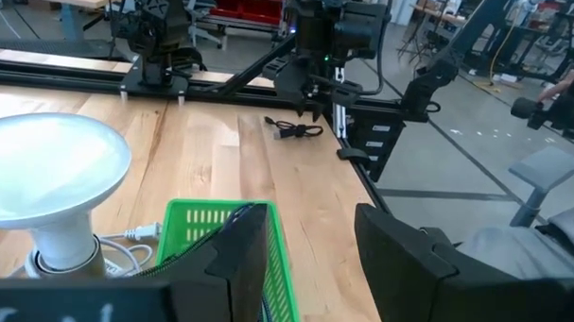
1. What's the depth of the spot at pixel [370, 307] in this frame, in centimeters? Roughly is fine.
The range from the camera to the spot at pixel [370, 307] is 32 centimeters.
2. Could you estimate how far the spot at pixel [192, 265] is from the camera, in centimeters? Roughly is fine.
The spot at pixel [192, 265] is at a depth of 6 centimeters.
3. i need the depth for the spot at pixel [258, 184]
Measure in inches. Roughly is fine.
The spot at pixel [258, 184] sits 18 inches from the camera.
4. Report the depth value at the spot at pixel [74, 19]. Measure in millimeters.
The distance between the lens and the spot at pixel [74, 19] is 1738 millimeters.
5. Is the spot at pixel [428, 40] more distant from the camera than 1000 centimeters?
no
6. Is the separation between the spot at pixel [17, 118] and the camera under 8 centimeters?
no
